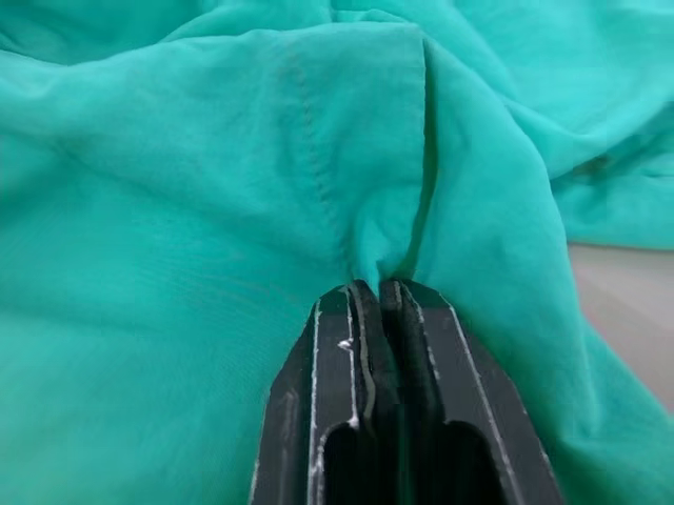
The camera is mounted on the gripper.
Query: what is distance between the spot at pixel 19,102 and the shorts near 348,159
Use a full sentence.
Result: The distance from the spot at pixel 19,102 to the shorts near 348,159 is 7.5 cm.
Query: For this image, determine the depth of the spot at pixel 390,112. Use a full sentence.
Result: The distance from the camera to the spot at pixel 390,112 comes out to 9.2 cm.
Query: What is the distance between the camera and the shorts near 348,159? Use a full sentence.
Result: From where the picture was taken, the shorts near 348,159 are about 9.6 cm away.
